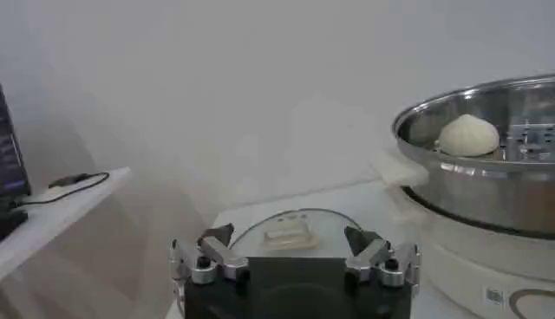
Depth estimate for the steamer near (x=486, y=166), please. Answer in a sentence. Relative to the camera, the steamer near (x=486, y=166) sits at a depth of 24.9cm.
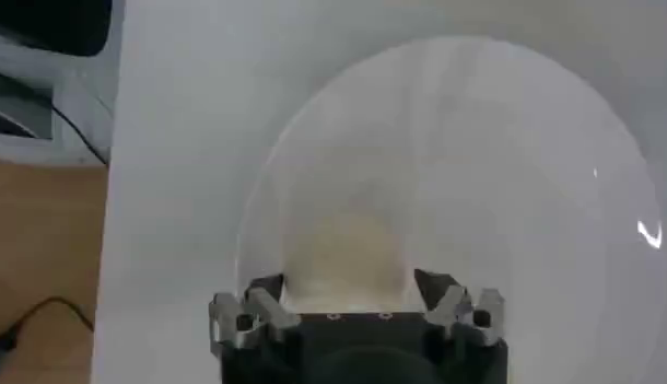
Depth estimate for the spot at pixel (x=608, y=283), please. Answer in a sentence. Relative to the camera, the spot at pixel (x=608, y=283) sits at a depth of 26.8cm.
